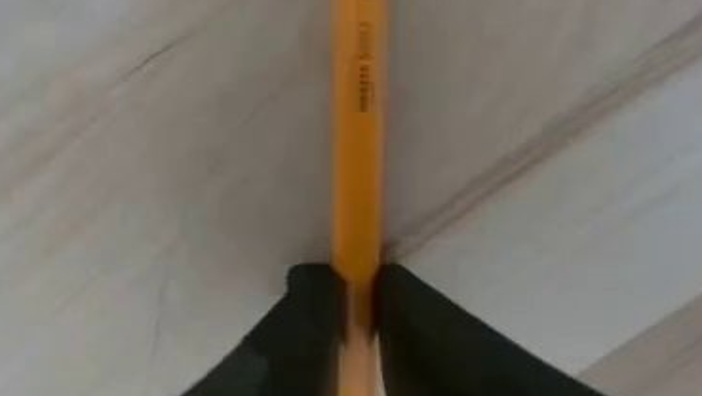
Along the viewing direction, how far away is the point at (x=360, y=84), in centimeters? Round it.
9 cm
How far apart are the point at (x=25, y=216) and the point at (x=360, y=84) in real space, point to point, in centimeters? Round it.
5 cm
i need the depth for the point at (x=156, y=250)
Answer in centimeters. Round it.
9 cm
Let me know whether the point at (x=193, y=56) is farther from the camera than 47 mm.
yes
